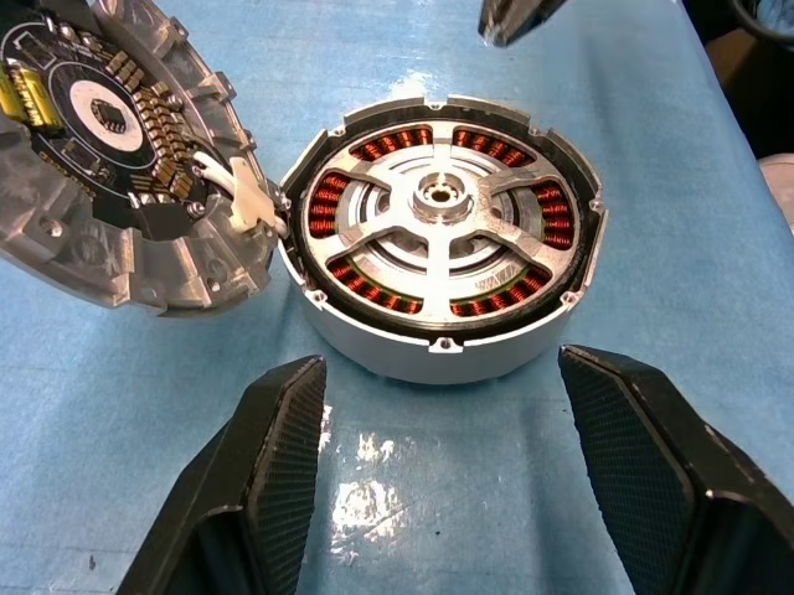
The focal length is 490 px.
Question: For a 10 centimeters opening, is the spoked rotor narrow enough?
Options: No | Yes
Answer: Yes

Question: For this image, determine the depth of the spoked rotor.
Options: 21.2 centimeters | 35.5 centimeters | 12.7 centimeters
Answer: 12.7 centimeters

